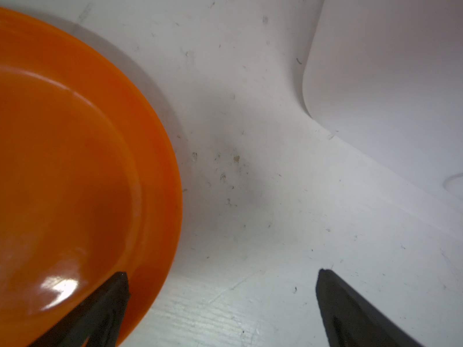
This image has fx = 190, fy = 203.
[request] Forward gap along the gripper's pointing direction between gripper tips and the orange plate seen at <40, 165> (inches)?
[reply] 0.7
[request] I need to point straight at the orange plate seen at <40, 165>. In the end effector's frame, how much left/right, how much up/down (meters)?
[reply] left: 0.083, then up: 0.051
